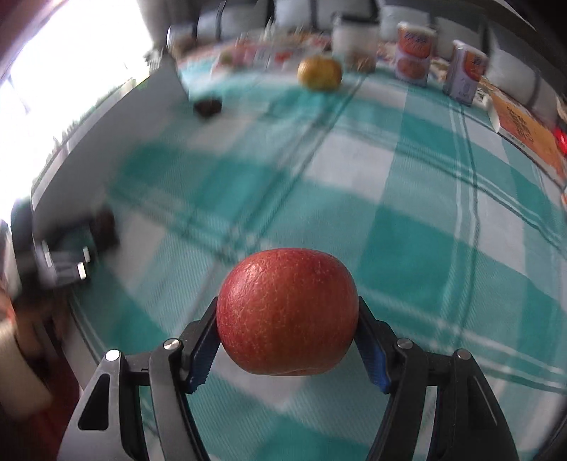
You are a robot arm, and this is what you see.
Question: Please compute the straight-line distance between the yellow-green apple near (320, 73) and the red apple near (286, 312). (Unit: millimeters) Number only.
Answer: 296

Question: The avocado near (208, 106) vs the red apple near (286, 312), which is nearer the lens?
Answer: red apple

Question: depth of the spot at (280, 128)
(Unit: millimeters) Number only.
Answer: 226

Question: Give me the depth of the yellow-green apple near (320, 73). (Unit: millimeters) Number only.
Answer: 224

